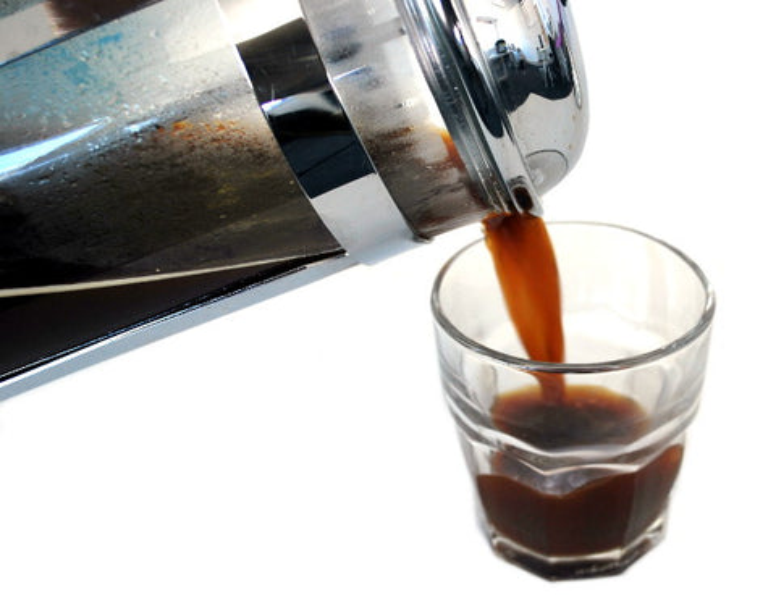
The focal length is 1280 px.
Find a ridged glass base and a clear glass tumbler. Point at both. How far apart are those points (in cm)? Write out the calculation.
Ridged glass base: at (576, 561), depth ≈ 40.2 cm
Clear glass tumbler: at (603, 411), depth ≈ 37.6 cm
Gap across the image ≈ 5.0 cm
Depth gap = 40.2 − 37.6 = 2.6 cm
Distance = √(gap across the image² + depth gap²) = √(5.0² + 2.6²) = 5.6 cm
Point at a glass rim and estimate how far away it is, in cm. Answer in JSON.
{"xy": [581, 367], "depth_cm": 34.3}
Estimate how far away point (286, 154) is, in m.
0.32
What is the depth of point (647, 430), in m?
0.38
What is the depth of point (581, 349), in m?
0.42
